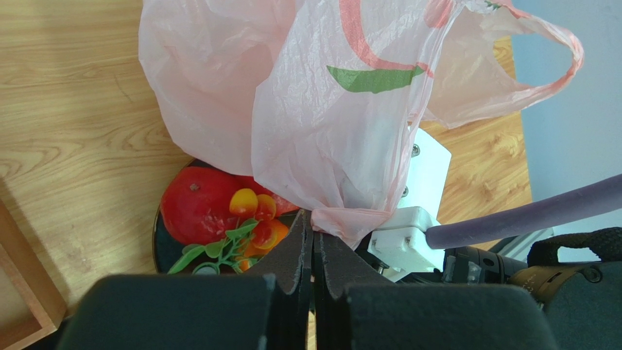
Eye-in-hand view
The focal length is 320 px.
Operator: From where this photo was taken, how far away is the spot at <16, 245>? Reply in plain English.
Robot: From the viewpoint of this photo, the spot at <16, 245> is 25.3 cm away.
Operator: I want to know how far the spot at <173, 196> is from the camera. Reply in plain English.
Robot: The spot at <173, 196> appears at a camera distance of 26.3 cm.
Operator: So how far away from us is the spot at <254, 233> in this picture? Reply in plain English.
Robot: The estimated depth of the spot at <254, 233> from the camera is 26.8 cm.
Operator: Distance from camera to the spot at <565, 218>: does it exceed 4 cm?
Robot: yes
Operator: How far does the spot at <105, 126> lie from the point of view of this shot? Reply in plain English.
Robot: Seen from the camera, the spot at <105, 126> lies at a depth of 29.7 cm.
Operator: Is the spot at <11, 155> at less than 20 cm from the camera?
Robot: no
